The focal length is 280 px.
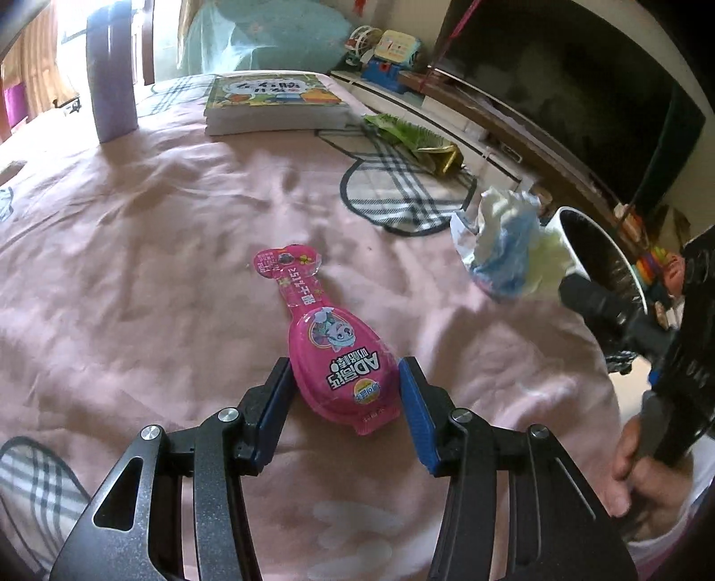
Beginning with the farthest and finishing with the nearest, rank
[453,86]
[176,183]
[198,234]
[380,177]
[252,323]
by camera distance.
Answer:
[453,86], [380,177], [176,183], [198,234], [252,323]

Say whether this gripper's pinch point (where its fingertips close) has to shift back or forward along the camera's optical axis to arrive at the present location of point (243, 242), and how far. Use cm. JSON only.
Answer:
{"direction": "forward", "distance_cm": 3.1}

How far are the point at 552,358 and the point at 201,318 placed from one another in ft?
0.768

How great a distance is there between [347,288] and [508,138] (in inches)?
42.05

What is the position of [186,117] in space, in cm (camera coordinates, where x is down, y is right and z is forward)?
(-21.9, -19.5, 25.0)

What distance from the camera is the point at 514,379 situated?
0.143 metres

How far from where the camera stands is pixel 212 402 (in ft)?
0.353

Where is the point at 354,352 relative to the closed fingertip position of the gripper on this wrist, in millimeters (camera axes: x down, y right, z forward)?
(-10, 5, -15)

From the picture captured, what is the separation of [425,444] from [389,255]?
12.9 cm

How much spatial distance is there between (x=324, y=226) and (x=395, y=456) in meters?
0.145

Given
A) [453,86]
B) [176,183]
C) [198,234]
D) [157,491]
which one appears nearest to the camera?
[157,491]

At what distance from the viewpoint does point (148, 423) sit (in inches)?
3.66

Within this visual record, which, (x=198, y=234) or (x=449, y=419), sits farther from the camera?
(x=198, y=234)

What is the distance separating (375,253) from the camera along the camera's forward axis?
0.581 feet

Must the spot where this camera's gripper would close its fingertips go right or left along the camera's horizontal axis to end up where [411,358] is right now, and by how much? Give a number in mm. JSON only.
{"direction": "right", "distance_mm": 29}

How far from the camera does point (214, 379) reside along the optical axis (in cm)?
11.4

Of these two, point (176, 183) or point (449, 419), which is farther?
point (176, 183)

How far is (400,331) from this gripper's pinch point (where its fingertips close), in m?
0.038

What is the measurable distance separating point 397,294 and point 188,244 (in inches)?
5.25

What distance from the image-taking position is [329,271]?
161 mm

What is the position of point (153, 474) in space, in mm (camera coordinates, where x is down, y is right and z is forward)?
(46, -49, 47)

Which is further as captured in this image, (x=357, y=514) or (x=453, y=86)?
(x=453, y=86)

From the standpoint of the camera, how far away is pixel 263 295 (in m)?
0.144

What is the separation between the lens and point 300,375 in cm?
11.1

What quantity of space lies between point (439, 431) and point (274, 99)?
323 millimetres

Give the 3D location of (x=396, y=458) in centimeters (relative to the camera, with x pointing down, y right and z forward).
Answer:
(7.5, 2.4, 10.9)

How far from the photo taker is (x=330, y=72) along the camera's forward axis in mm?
1204
